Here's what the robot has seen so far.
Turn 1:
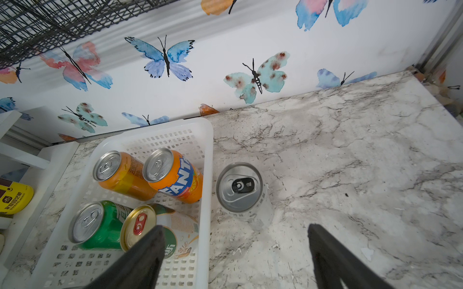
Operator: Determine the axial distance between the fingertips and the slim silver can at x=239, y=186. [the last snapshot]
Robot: 76 mm along the approach axis.
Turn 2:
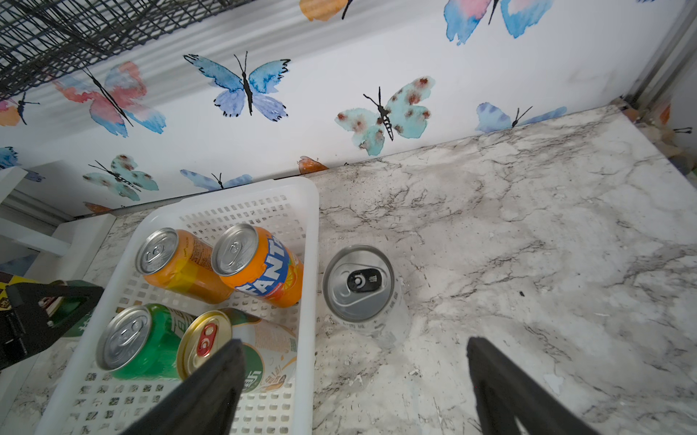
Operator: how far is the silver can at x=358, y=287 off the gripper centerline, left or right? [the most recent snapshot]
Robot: 5 mm right, more or less.
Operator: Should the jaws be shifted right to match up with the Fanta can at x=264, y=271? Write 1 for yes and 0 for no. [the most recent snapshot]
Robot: 0
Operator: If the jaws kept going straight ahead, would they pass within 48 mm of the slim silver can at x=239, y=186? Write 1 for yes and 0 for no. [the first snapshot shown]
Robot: 1
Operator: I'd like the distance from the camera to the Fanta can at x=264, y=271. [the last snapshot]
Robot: About 247 mm.
